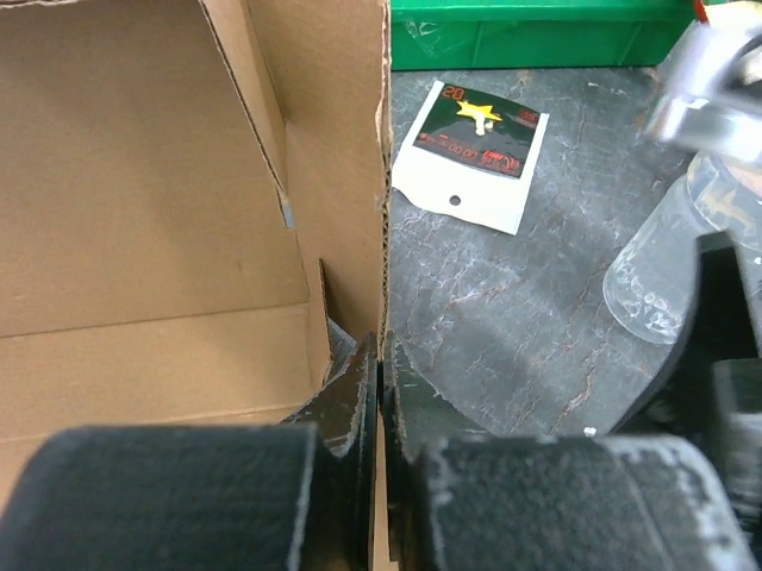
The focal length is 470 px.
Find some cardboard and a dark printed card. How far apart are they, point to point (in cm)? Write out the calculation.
Cardboard: pixel (162, 296), depth: about 23.8 cm
Dark printed card: pixel (480, 130), depth: about 34.6 cm
Gap in the image plane: about 22.1 cm
Depth gap = 34.6 - 23.8 = 10.8 cm
Total distance = sqrt(gap in the image plane^2 + depth gap^2) = sqrt(22.1^2 + 10.8^2) = 24.6 cm
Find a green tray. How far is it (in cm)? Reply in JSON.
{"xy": [437, 35], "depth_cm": 34.6}
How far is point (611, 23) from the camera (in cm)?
34.9
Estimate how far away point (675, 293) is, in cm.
23.9
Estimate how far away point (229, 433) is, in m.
0.03
